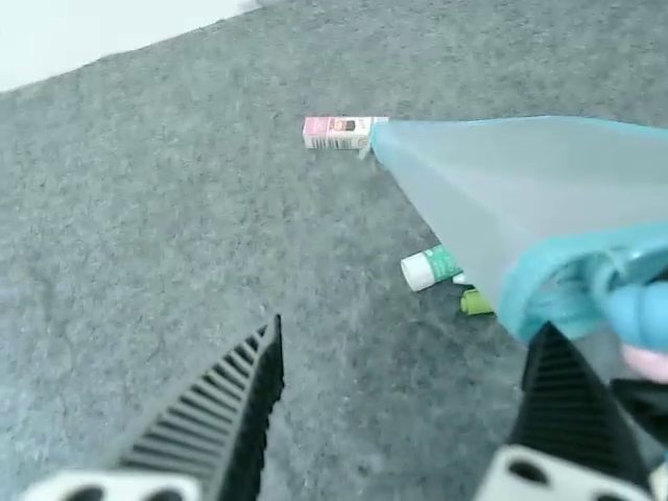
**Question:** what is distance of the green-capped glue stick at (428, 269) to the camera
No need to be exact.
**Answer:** 26 centimeters.

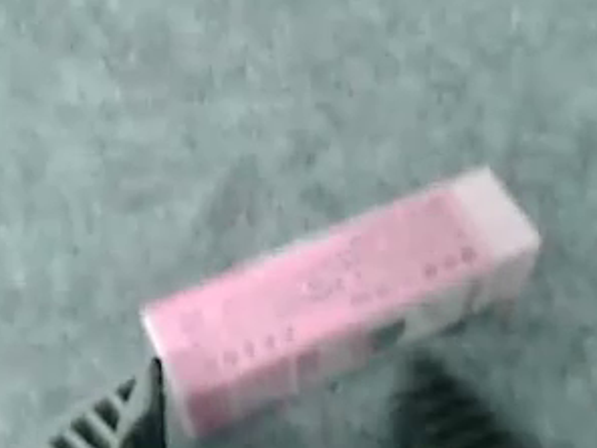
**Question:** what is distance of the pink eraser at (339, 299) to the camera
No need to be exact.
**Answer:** 15 centimeters.

